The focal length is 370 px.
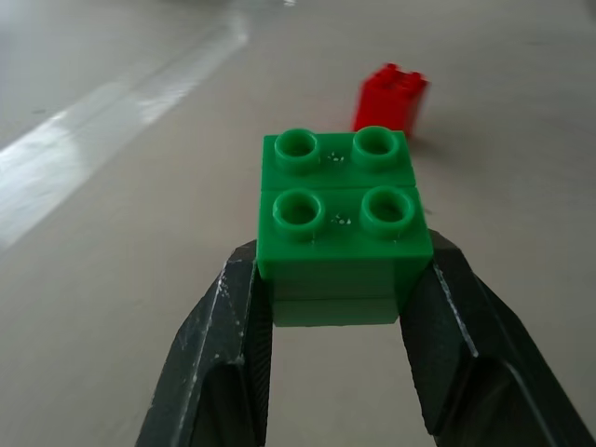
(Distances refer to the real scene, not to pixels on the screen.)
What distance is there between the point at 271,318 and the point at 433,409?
0.038 metres

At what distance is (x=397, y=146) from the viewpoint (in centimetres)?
8.1

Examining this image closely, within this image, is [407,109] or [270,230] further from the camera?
[407,109]

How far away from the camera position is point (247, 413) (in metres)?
0.063

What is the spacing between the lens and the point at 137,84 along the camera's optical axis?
229mm

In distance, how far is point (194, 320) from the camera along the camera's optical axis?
0.066 metres

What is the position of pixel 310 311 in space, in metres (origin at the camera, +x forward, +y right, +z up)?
(0.087, 0.003, -0.020)

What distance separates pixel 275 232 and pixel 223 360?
0.088 feet

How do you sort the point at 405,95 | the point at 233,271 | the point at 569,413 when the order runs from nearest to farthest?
the point at 569,413
the point at 233,271
the point at 405,95

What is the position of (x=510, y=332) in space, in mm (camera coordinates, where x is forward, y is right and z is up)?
(61, 36, -18)

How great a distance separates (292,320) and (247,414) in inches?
1.15

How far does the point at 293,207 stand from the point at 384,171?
0.073ft

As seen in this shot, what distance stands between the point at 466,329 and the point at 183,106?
20.5 cm

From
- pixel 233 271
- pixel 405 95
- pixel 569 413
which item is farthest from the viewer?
pixel 405 95

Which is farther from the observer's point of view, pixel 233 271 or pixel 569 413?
pixel 233 271

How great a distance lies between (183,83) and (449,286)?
22.1 cm

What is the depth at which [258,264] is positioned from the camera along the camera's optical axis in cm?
7.3

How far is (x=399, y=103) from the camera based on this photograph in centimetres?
19.0

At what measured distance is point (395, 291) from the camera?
3.16 inches

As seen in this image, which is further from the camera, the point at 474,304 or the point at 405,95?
the point at 405,95

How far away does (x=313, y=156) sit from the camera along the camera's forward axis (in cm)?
7.9

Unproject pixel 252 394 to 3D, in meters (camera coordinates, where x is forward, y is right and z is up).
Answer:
(0.063, -0.008, -0.029)

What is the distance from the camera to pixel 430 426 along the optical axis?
6.6cm
